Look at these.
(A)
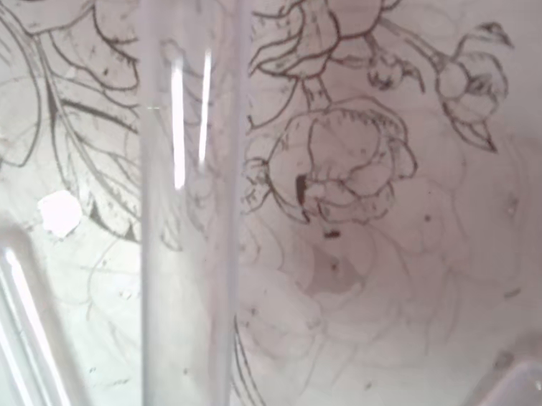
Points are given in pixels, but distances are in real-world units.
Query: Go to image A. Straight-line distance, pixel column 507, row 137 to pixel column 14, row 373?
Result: 14.2 cm.
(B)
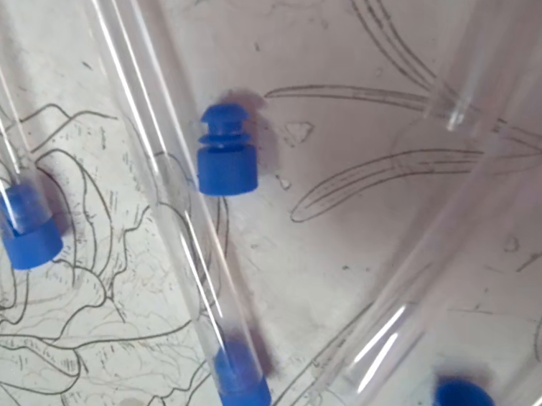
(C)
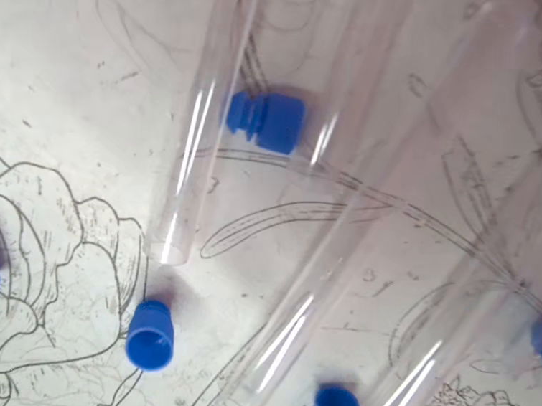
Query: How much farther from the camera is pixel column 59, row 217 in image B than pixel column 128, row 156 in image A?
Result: 2.2 cm.
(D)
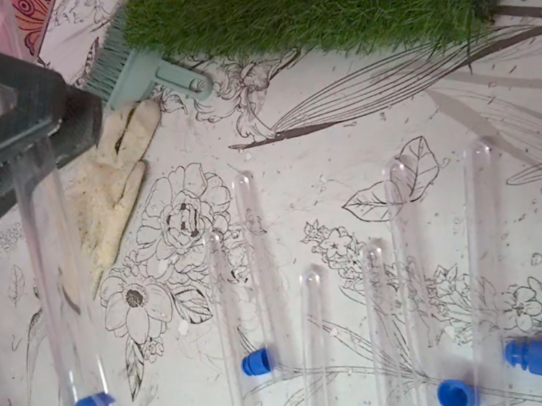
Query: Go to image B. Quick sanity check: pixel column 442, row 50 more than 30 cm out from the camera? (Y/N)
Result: N.
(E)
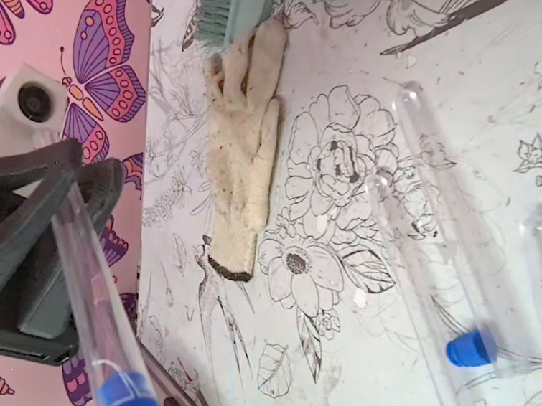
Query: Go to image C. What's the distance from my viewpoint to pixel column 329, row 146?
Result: 15.7 cm.
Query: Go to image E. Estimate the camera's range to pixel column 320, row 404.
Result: 37.0 cm.
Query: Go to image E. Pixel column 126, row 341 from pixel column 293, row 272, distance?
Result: 27.0 cm.
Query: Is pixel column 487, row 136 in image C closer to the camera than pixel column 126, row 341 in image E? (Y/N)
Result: N.
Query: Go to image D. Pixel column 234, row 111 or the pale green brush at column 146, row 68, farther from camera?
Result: The pale green brush at column 146, row 68.
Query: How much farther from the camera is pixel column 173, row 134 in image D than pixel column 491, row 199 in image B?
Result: 32.2 cm.
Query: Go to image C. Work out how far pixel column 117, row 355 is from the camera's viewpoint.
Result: 17.1 cm.
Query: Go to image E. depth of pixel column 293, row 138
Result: 39.3 cm.
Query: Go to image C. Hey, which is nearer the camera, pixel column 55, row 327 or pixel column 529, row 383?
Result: Pixel column 55, row 327.
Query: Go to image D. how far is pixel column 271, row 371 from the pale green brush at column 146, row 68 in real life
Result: 31.4 cm.
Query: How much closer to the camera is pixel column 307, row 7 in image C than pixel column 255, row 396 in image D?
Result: 21.1 cm.
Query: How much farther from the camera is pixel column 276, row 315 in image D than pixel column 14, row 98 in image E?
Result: 12.4 cm.
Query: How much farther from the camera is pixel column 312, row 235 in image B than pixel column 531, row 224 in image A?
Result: 2.1 cm.
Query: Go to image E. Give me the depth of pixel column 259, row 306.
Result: 43.0 cm.
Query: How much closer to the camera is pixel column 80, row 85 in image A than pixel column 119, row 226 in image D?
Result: 34.4 cm.
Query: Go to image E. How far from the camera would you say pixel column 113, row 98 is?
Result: 69.6 cm.
